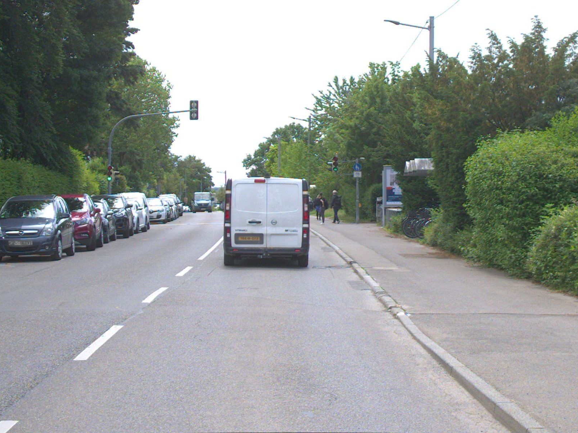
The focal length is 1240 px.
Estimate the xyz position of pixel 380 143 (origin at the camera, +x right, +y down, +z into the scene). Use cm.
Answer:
(509, -405, 6866)

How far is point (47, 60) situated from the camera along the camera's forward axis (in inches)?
1748

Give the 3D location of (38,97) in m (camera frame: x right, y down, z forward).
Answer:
(-10.24, -4.83, 50.65)

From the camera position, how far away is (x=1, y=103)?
43991 millimetres

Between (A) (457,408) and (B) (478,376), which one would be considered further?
(B) (478,376)

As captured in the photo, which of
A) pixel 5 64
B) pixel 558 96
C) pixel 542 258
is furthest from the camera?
pixel 5 64

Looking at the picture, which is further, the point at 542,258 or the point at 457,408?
the point at 542,258

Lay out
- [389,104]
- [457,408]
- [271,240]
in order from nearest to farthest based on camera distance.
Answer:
[457,408] → [271,240] → [389,104]

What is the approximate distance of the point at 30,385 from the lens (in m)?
9.80

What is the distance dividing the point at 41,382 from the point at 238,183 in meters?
15.7

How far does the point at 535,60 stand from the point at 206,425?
77.9ft

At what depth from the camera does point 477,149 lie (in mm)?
31307

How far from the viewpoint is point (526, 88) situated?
1202 inches

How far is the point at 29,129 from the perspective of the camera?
48.9m

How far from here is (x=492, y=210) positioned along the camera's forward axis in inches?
1036

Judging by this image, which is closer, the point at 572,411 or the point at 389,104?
the point at 572,411

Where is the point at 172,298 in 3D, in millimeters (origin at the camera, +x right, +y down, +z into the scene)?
(-1711, 1196, 18128)

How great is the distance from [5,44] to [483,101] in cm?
2397

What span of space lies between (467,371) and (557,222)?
12850 mm

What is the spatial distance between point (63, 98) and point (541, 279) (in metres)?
35.1

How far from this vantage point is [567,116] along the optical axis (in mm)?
29596

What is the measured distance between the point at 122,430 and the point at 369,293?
12.4 metres

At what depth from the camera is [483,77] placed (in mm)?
31058
